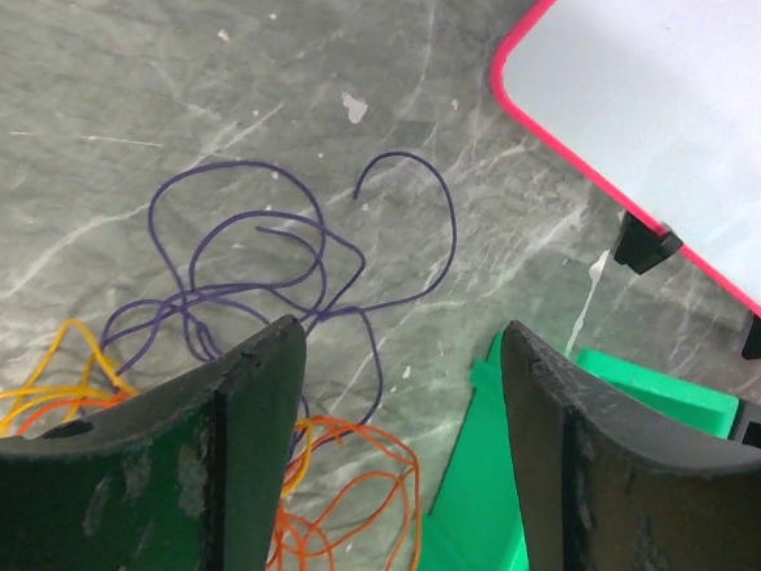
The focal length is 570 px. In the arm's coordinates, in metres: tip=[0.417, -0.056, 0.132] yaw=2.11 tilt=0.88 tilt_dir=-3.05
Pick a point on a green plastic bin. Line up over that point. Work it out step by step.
Green plastic bin: at (473, 537)
Going straight down, the gripper lands at: (285, 268)
Gap right in the picture ≈ 0.080 m
Gap up in the picture ≈ -0.132 m
Picture right, in the arm's axes = (cos(yaw), sin(yaw)) = (cos(2.11), sin(2.11)) = (-0.513, 0.858)
Picture up, in the arm's axes = (-sin(yaw), cos(yaw)) = (-0.858, -0.513)
Move = gap right × picture right + gap up × picture up = 0.080 × (-0.513, 0.858) + (-0.132) × (-0.858, -0.513) = (0.072, 0.136) m
Goal = tip + move = (0.417, -0.056) + (0.072, 0.136) = (0.489, 0.080) m
Distance to move = √(0.072² + 0.136²) = 0.154 m
Lined up already (within 0.02 m)? 0.154 ≥ 0.02, so no
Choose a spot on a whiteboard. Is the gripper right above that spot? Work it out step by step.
Whiteboard: at (742, 77)
Going straight down, the gripper lands at: (285, 268)
Gap right in the picture ≈ 0.200 m
Gap up in the picture ≈ 0.093 m
Picture right, in the arm's axes = (cos(yaw), sin(yaw)) = (cos(2.11), sin(2.11)) = (-0.513, 0.858)
Picture up, in the arm's axes = (-sin(yaw), cos(yaw)) = (-0.858, -0.513)
Move = gap right × picture right + gap up × picture up = 0.200 × (-0.513, 0.858) + 0.093 × (-0.858, -0.513) = (-0.182, 0.124) m
Goal = tip + move = (0.417, -0.056) + (-0.182, 0.124) = (0.235, 0.068) m
Distance to move = √((-0.182)² + 0.124²) = 0.220 m
Lined up (within 0.02 m)? 0.220 ≥ 0.02, so no
